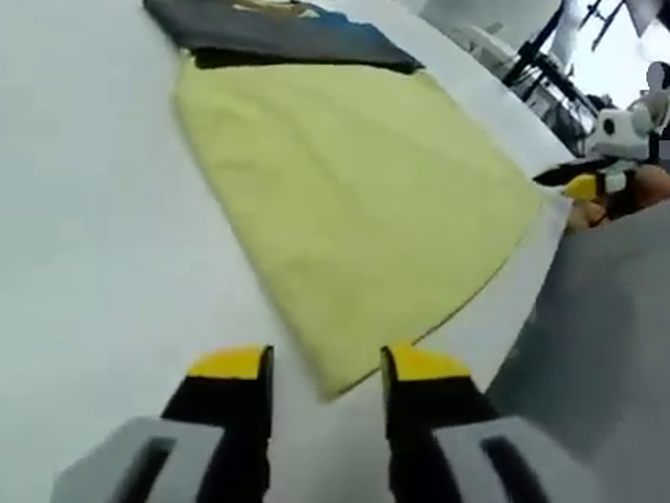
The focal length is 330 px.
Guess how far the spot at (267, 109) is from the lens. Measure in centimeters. 21.4 cm
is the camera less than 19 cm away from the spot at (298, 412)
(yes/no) Yes
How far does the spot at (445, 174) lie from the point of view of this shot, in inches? 10.8 in
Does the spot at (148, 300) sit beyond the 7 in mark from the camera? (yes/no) No
